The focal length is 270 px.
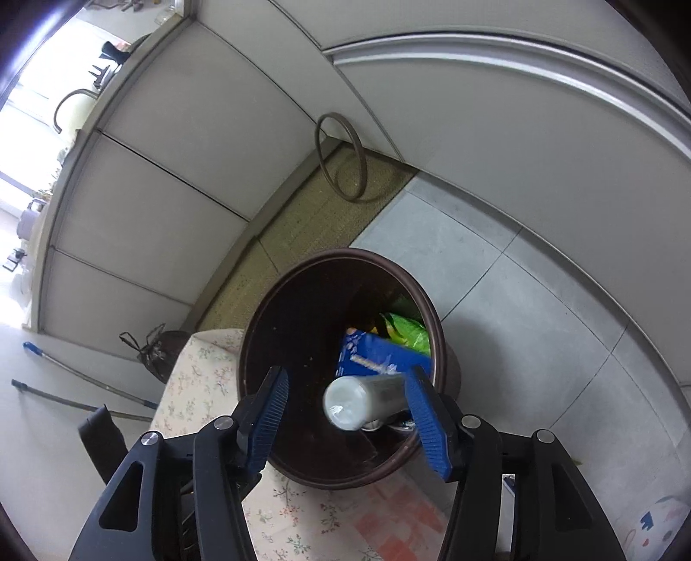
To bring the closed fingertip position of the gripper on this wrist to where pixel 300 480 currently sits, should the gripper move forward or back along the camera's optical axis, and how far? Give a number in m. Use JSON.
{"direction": "forward", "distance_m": 0.095}

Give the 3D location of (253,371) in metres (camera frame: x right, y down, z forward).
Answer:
(-0.126, 0.091, 0.334)

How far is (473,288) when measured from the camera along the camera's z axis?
47.0cm

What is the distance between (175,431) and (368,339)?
46.9cm

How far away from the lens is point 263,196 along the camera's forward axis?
81.6 centimetres

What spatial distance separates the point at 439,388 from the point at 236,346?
46.3 cm

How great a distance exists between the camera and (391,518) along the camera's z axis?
0.883 feet

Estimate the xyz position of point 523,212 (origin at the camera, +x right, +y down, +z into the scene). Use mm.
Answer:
(274, -141, 333)

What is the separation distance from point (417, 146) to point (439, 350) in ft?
1.342

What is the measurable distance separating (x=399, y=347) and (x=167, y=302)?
89.5 cm

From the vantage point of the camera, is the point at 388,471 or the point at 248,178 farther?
the point at 248,178

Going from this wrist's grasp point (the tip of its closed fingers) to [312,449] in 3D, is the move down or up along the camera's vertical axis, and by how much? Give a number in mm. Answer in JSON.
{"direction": "down", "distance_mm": 152}

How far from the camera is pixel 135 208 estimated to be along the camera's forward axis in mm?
575

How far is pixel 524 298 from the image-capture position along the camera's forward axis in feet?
1.340

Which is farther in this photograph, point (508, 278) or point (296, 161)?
point (296, 161)

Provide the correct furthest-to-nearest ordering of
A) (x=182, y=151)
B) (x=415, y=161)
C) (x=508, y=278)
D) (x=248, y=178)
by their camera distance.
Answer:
(x=248, y=178)
(x=182, y=151)
(x=415, y=161)
(x=508, y=278)

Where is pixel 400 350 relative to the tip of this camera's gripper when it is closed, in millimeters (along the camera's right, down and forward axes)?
(70, 27, 223)

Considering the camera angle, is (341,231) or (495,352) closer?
(495,352)

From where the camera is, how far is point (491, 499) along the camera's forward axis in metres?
0.044

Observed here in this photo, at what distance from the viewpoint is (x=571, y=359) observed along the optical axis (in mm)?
329

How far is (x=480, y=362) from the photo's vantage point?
42.3 centimetres

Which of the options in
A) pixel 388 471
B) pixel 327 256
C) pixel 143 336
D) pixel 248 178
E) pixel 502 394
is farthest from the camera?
pixel 143 336

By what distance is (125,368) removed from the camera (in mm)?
816

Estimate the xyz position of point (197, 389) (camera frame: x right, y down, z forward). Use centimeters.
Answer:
(-28.6, 16.3, 43.2)

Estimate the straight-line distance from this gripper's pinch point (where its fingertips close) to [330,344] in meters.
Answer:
0.317

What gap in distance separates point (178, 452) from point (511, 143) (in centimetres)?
37.8

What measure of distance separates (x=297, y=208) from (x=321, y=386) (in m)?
0.637
